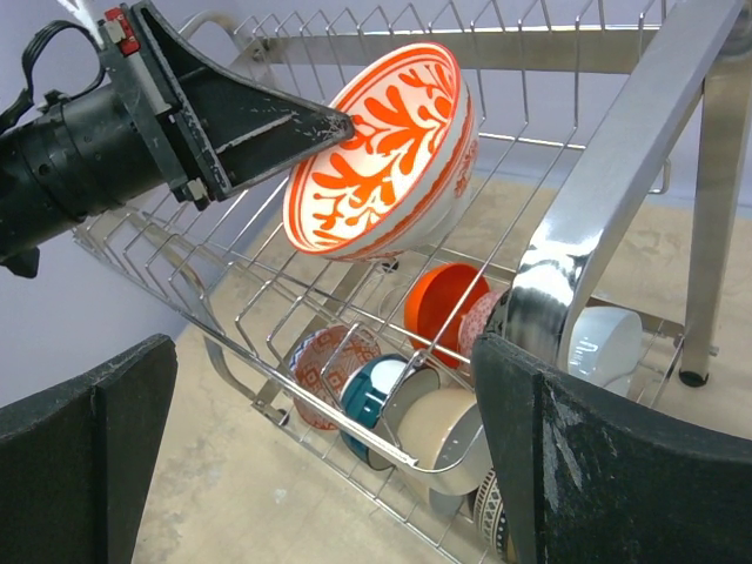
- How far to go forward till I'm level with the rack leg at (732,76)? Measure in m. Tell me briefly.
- About 0.145 m, forward only.
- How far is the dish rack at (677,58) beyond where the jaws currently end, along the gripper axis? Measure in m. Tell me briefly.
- 0.088 m more.
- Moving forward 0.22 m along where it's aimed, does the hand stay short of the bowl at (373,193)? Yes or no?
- No
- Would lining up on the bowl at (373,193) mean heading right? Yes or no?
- Yes
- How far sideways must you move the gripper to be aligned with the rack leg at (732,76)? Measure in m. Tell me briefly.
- 0.192 m right or so.
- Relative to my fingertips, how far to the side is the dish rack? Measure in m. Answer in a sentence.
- That's 0.121 m right.
